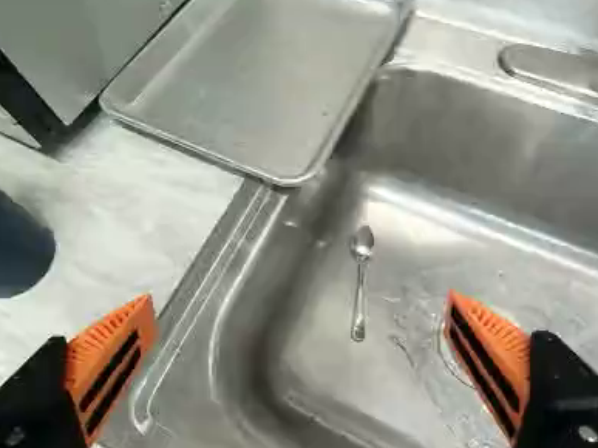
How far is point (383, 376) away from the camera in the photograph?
47.6cm

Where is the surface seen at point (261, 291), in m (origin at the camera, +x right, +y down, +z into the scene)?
(-0.033, 0.060, 0.331)

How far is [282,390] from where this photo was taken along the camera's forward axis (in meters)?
0.444

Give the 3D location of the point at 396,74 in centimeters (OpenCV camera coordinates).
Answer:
(11.2, -17.2, 42.2)

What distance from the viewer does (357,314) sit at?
50.7cm

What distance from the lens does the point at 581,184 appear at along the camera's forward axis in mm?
438

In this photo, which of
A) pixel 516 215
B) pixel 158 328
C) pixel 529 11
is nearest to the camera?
pixel 158 328

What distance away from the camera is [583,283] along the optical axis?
50.2cm

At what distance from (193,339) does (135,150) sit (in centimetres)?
19.8

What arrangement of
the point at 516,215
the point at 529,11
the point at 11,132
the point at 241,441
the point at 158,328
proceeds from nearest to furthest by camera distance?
the point at 241,441 < the point at 158,328 < the point at 11,132 < the point at 529,11 < the point at 516,215

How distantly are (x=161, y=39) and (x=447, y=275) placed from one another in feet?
1.549

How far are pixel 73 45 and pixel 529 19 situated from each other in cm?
49.7

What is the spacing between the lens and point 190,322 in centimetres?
29.7

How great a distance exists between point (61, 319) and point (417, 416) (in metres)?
0.406

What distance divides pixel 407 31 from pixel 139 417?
476 millimetres

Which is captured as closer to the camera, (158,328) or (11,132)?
(158,328)

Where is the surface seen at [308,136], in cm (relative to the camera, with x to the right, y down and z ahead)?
(0.9, -8.6, 36.3)

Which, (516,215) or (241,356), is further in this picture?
(516,215)

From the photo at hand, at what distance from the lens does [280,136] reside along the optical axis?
14.33 inches

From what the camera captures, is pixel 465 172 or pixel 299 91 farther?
pixel 465 172

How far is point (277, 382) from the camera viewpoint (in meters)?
0.446

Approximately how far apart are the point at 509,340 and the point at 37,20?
0.370 meters

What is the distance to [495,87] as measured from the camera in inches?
15.82
